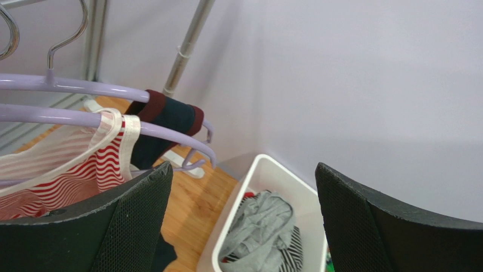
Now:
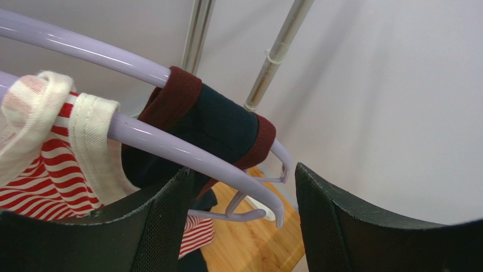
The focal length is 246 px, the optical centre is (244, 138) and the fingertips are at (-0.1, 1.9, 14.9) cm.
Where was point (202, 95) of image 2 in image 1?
[166, 103]
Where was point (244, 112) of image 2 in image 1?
[186, 106]
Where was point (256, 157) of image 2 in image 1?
[195, 129]
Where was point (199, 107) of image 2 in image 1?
[163, 111]
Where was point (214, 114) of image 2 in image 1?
[171, 112]
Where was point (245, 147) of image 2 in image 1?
[189, 125]
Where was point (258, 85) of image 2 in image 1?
[173, 74]
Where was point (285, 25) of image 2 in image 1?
[190, 30]
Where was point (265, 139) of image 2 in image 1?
[199, 119]
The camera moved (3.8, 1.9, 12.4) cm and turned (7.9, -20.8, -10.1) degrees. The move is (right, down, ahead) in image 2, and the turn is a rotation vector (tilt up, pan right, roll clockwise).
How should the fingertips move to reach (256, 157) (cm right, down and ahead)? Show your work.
Same point in image 1: (195, 129)
Lens distortion: small
Corrected for the turn = (195, 129) rotated by (-7.9, 20.8, 10.1) degrees = (284, 163)
Disparity in x = 284 − 256 = 28 px
Pixels from centre = 284 − 244 = 40 px
Depth = (focal length × move right − pixels from centre × move ahead) ÷ disparity = (246 × 3.8 − 40 × 12.4) ÷ 28 = (934.8 − 496) ÷ 28 = 438.8 ÷ 28 = 15.7 cm
Right of the camera = (x − centre x) × depth ÷ focal length = (256 − 244) × 15.7 ÷ 246 = 0.8 cm
Down from the camera = (y − centre y) × depth ÷ focal length = (157 − 138) × 15.7 ÷ 246 = 1.2 cm
From the fingertips = (right, down, depth) − fingertips = (0.8, 1.2, 15.7) − (-0.1, 1.9, 14.9) = (0.9, -0.7, 0.8) cm
Between the fingers? maybe
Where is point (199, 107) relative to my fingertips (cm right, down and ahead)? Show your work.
Same point in image 1: (163, 111)
Lens distortion: small
Corrected for the turn = (163, 111) rotated by (-7.9, 20.8, 10.1) degrees = (258, 140)
Disparity in x = 258 − 199 = 59 px
Pixels from centre = 258 − 244 = 14 px
Depth = (focal length × move right − pixels from centre × move ahead) ÷ disparity = (246 × 3.8 − 14 × 12.4) ÷ 59 = (934.8 − 173.6) ÷ 59 = 761.2 ÷ 59 = 12.9 cm
Right of the camera = (x − centre x) × depth ÷ focal length = (199 − 244) × 12.9 ÷ 246 = -2.4 cm
Down from the camera = (y − centre y) × depth ÷ focal length = (107 − 138) × 12.9 ÷ 246 = -1.6 cm
From the fingertips = (right, down, depth) − fingertips = (-2.4, -1.6, 12.9) − (-0.1, 1.9, 14.9) = (-2.3, -3.5, -2.0) cm
Between the fingers? no
